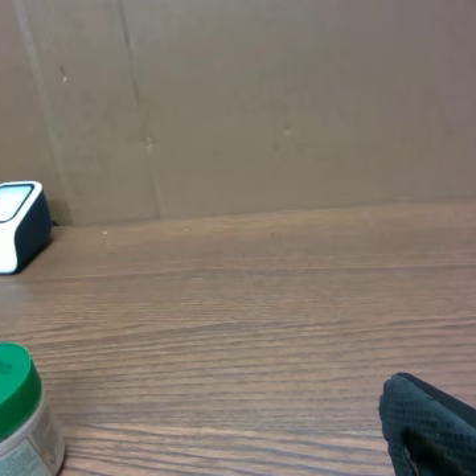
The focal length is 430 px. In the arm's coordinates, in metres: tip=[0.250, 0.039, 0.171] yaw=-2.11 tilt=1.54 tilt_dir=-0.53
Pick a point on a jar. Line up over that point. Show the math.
Jar: pixel (5, 436)
Where the gripper would land: below the image
Offset right in the image ~ -0.119 m
Offset up in the image ~ 0.097 m
Image right, in the arm's axes = (cos(yaw), sin(yaw)) = (cos(-2.11), sin(-2.11)) = (-0.513, -0.858)
Image up, in the arm's axes = (-sin(yaw), cos(yaw)) = (0.858, -0.513)
Move = offset right * image right + offset up * image up = -0.119 * (-0.513, -0.858) + 0.097 * (0.858, -0.513) = (0.144, 0.052) m
Goal = tip + move = (0.250, 0.039) + (0.144, 0.052) = (0.394, 0.091) m
Length of the move = sqrt(0.144**2 + 0.052**2) = 0.153 m
Lined up before moving (within 0.02 m)? 0.153 >= 0.02, so no
